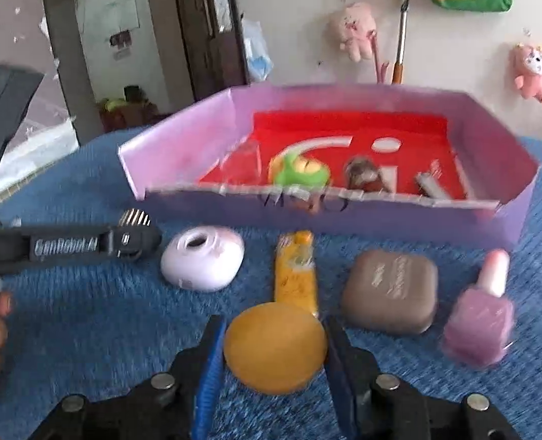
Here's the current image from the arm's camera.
From the viewpoint of this photo, pixel [103, 14] is 3.380 m away.
When pixel [17, 167] and the orange ball seen at [275, 347] are compared by distance to the camera, the closer is the orange ball seen at [275, 347].
Along the camera's viewing axis, pixel [335, 18] is 0.992 m out.
